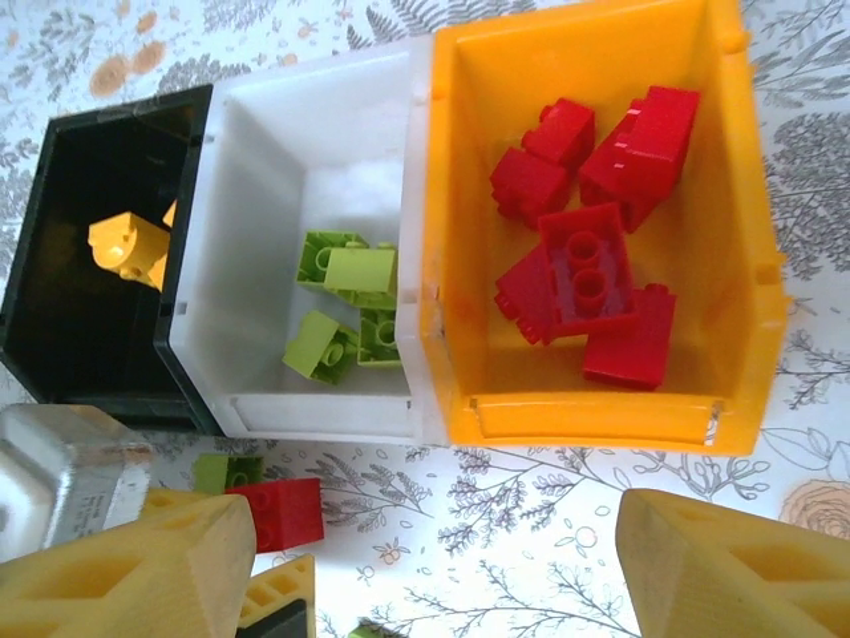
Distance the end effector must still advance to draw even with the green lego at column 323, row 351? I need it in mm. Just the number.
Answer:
159
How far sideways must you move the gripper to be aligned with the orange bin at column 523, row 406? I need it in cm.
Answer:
3.8 to the right
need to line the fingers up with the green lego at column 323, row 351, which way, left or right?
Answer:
left
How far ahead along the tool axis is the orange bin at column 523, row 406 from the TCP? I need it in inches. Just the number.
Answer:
4.2
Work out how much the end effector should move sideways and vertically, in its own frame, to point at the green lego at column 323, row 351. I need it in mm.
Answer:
53 to the left; 53 down
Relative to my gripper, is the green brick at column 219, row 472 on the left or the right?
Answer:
left
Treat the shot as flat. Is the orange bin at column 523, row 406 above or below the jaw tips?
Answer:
above
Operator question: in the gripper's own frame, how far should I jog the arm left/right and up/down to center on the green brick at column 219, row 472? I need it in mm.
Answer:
107 to the left; 112 down
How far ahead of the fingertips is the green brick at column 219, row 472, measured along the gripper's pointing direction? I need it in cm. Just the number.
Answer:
13.8
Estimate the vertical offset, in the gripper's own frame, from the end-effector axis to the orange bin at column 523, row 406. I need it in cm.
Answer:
4.9 down
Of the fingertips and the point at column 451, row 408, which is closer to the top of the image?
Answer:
the point at column 451, row 408
